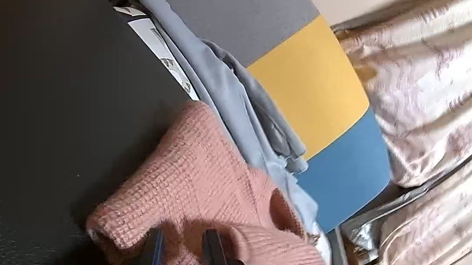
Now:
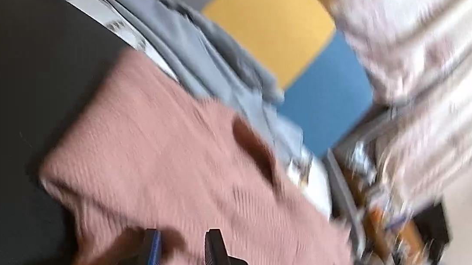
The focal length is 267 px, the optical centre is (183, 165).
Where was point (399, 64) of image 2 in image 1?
[421, 151]
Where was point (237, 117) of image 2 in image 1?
[276, 189]
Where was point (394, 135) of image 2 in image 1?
[402, 219]
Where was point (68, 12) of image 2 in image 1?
[130, 39]
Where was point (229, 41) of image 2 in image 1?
[267, 102]
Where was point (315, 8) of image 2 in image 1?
[354, 84]
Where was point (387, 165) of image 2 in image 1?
[389, 248]
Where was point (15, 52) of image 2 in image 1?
[76, 68]
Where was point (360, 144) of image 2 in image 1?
[366, 227]
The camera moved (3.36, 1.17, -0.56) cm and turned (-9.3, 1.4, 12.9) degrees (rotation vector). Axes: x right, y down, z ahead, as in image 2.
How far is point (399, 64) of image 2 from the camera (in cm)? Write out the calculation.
Same point in image 1: (421, 151)
Lens distortion: too large to triangulate
Depth by eye: about 84.4 cm
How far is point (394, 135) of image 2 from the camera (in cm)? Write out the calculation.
Same point in image 1: (402, 219)
Lens distortion: too large to triangulate
Depth by eye: about 106.1 cm
